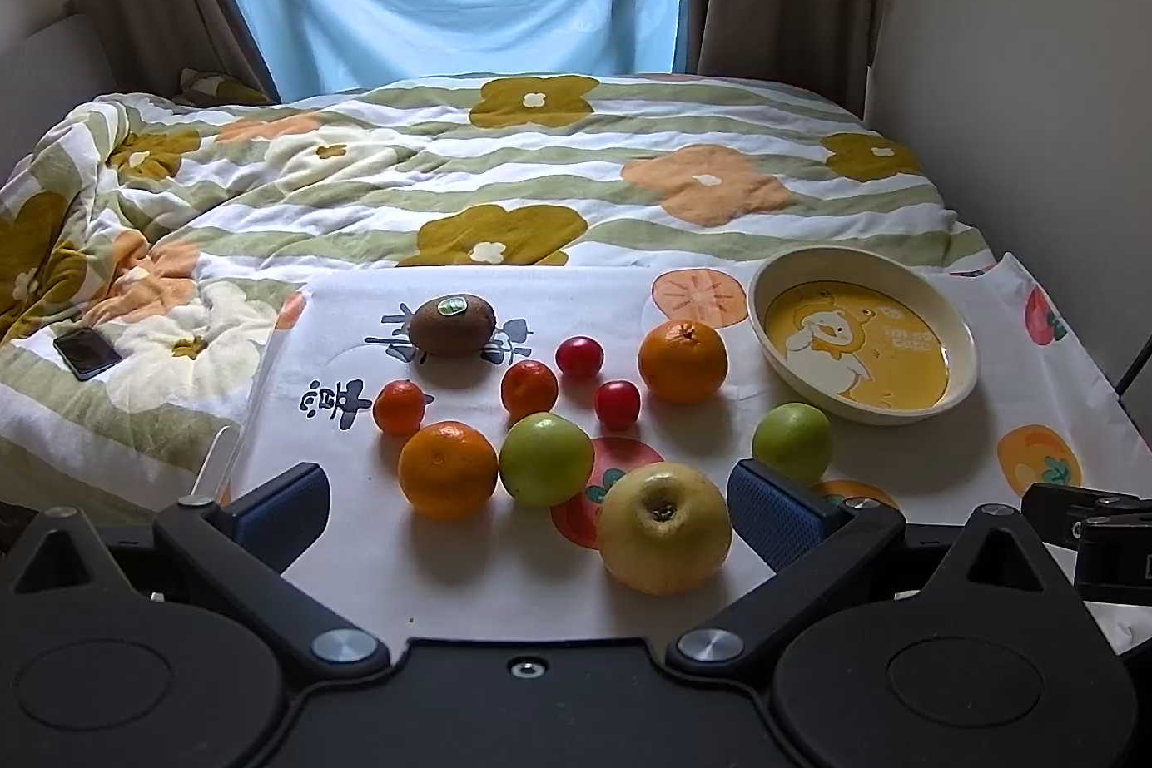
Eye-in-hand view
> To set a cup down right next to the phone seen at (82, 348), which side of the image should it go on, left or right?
Left
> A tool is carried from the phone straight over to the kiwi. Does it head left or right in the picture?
Right
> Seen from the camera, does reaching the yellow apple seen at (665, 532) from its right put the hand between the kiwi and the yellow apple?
No
